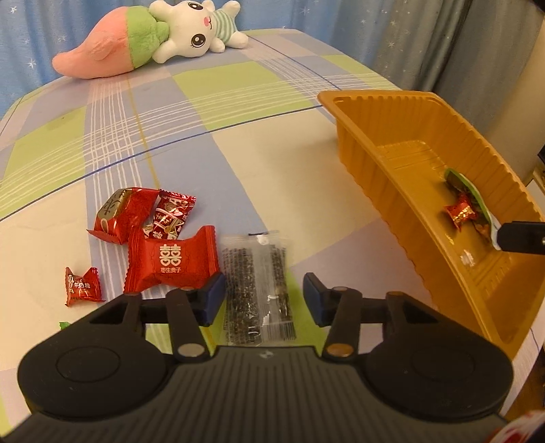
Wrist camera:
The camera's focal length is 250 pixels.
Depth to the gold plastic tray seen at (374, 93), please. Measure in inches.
9.1 in
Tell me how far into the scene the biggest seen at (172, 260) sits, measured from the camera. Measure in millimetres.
155 mm
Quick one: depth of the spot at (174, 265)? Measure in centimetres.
15.5 cm
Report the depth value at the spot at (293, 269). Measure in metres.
0.185 m
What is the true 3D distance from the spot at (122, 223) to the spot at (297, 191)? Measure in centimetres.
14.9 cm
